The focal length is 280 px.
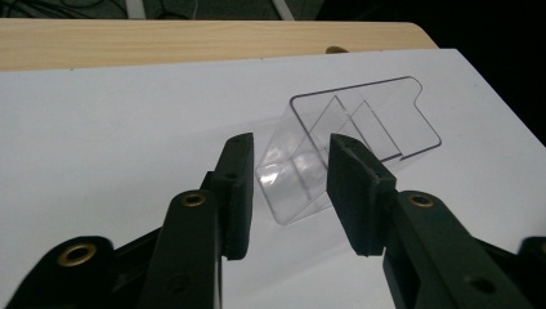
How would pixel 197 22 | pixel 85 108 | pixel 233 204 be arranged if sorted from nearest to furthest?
pixel 233 204
pixel 85 108
pixel 197 22

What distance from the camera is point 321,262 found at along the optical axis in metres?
0.234

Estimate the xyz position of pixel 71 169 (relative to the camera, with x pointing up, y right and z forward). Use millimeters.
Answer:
(-12, -155, 214)

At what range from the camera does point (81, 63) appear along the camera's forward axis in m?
0.286

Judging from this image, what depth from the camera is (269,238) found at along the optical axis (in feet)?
0.761

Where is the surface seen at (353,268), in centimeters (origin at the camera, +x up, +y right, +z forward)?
(-9.9, 7.1, 24.0)

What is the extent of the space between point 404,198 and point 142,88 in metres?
0.266

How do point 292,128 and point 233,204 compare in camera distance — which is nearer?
point 233,204

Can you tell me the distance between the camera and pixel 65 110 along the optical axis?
0.777 feet

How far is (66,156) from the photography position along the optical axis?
21.8 centimetres

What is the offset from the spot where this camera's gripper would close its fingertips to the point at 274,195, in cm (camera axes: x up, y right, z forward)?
(-3.0, -0.8, 13.6)

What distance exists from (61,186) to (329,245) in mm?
218

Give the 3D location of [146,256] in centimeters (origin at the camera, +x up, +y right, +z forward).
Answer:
(-2.4, -3.0, 6.6)

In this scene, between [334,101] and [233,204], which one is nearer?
[233,204]

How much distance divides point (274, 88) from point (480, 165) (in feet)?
0.941

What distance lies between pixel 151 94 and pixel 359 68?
27.1 cm

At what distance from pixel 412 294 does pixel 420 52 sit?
1.606ft

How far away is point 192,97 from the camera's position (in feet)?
0.925

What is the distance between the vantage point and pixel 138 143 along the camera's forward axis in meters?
0.241

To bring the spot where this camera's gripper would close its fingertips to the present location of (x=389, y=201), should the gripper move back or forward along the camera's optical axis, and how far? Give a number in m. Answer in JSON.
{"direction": "back", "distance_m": 0.036}

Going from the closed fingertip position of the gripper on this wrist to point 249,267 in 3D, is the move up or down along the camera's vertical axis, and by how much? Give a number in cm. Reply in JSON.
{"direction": "down", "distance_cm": 8.1}

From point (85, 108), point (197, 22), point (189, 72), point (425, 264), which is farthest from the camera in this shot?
point (197, 22)

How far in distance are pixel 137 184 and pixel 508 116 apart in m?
0.538

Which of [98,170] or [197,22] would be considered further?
[197,22]

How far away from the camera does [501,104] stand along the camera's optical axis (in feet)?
1.484

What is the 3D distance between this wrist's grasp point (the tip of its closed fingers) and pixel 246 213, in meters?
0.038

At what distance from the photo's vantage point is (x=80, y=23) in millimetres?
310
